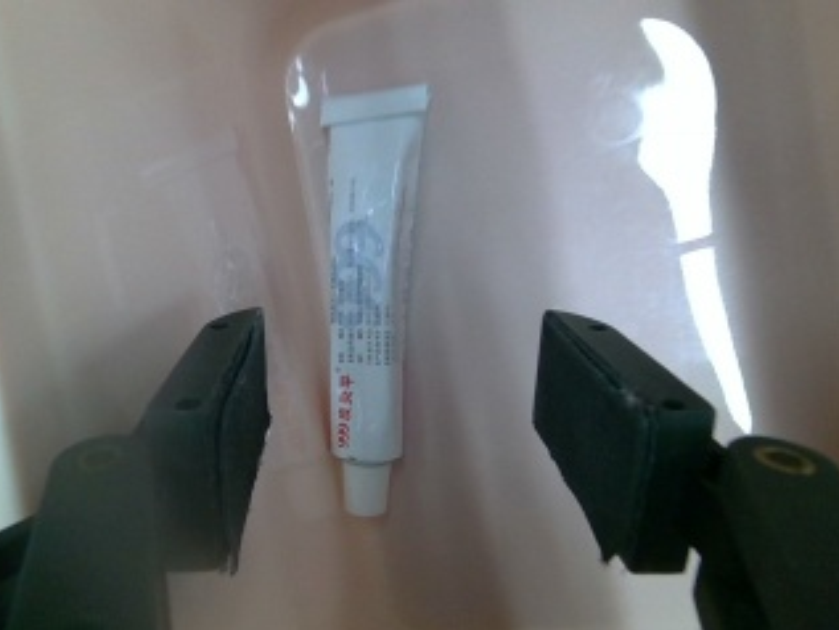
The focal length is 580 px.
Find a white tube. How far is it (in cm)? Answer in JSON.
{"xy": [369, 329], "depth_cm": 17.0}
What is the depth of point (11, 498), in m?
0.074
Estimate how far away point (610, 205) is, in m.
0.166
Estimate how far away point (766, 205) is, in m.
0.156
